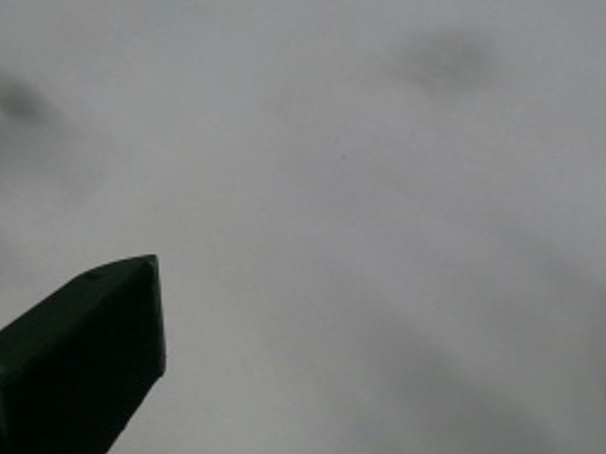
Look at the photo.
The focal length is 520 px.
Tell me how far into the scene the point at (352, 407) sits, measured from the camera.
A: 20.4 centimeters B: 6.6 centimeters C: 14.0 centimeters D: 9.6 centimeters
A
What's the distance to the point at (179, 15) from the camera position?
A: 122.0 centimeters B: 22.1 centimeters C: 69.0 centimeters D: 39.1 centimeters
D
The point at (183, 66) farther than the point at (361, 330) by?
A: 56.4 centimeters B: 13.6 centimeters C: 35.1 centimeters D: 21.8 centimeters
B
